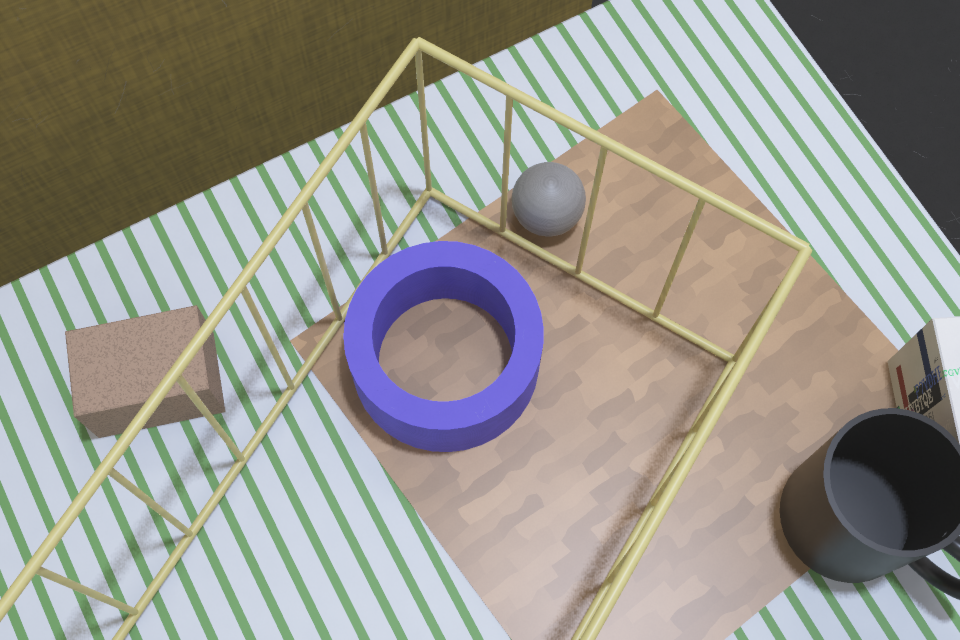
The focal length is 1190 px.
[request] Is the breadth of the roll of tape smaller than 200 mm? (yes/no)
[reply] yes
[request] If you measured straight from the roll of tape near column 425, row 284 to the box near column 135, row 369 with a ruler, what would you get in millimetres?
[reply] about 162 mm
[request] Need depth of the box near column 135, row 369 from the camera. In millimetres, please.
[reply] about 627 mm
